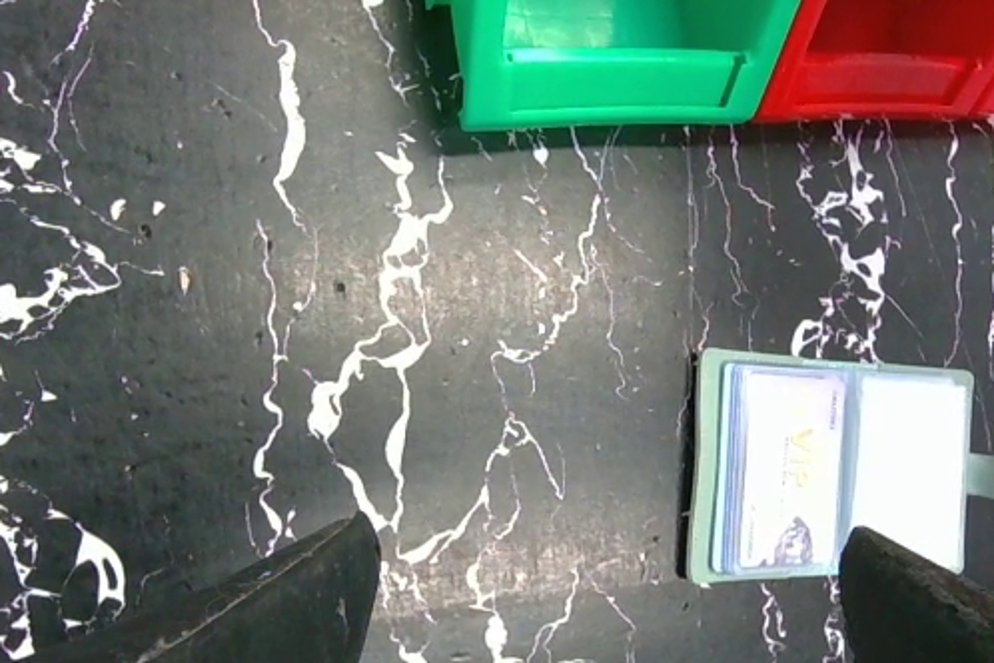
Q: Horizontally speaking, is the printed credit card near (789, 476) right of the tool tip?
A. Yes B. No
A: A.
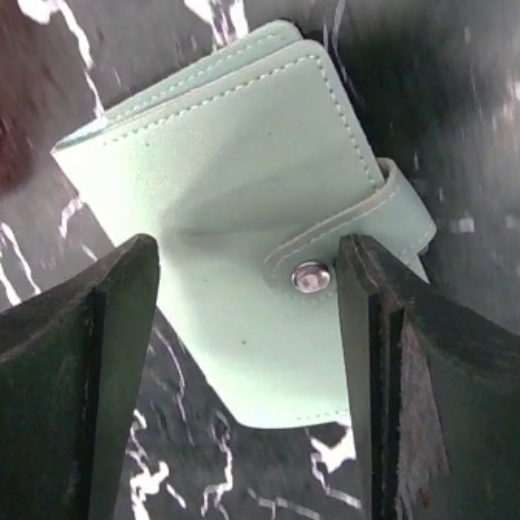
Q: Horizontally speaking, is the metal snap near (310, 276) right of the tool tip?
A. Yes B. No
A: A.
